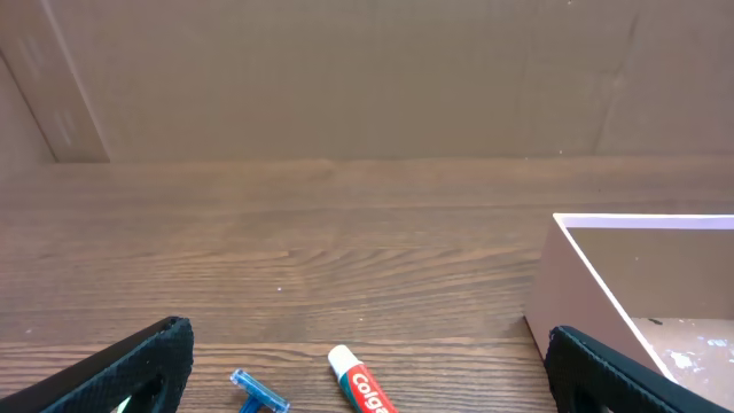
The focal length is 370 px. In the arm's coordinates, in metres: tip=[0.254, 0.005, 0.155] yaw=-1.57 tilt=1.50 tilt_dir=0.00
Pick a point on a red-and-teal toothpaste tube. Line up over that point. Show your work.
Red-and-teal toothpaste tube: pixel (360, 388)
Spot straight below the gripper: below the image
Gap right in the image ≈ -0.004 m
Gap up in the image ≈ 0.082 m
Image right, in the arm's axes = (cos(yaw), sin(yaw)) = (cos(-1.57), sin(-1.57)) = (0.001, -1.000)
Image up, in the arm's axes = (-sin(yaw), cos(yaw)) = (1.000, 0.001)
Move = gap right × image right + gap up × image up = -0.004 × (0.001, -1.000) + 0.082 × (1.000, 0.001) = (0.082, 0.004) m
Target = tip + move = (0.254, 0.005) + (0.082, 0.004) = (0.336, 0.009) m
Distance to move = √(0.082² + 0.004²) = 0.082 m
Lined up already (within 0.02 m)? 0.082 ≥ 0.02, so no
